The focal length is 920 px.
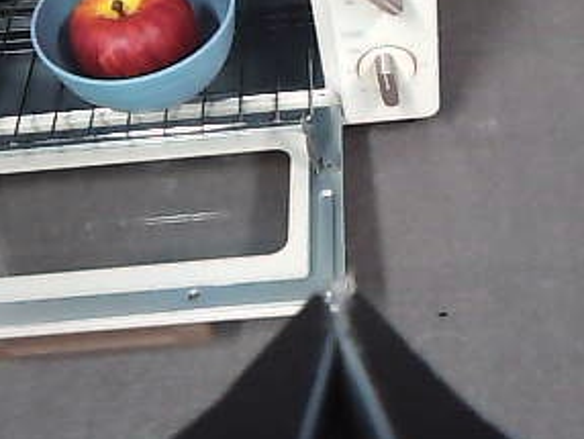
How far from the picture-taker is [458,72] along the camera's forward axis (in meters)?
0.661

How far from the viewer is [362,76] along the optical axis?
57.4 cm

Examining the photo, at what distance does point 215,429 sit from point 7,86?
0.556m

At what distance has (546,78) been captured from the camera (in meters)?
0.646

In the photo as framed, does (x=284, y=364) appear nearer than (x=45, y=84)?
Yes

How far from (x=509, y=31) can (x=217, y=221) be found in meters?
0.264

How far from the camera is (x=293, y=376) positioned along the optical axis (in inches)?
4.04

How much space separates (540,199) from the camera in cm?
59.0

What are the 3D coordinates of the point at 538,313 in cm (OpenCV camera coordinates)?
(14.6, 5.6, 54.5)

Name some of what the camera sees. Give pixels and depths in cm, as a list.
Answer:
- blue bowl (143, 78): 50.5 cm
- red apple (131, 23): 51.9 cm

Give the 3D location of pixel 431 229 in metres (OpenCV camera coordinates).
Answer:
(0.090, 0.007, 0.588)

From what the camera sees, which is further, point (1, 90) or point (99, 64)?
point (1, 90)

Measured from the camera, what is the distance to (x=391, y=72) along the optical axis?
1.840ft

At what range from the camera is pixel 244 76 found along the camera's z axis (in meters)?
0.604

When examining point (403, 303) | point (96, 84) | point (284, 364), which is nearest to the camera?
point (284, 364)

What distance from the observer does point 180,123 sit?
2.023 feet

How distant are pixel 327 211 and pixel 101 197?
168mm

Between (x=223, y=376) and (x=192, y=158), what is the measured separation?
168 millimetres
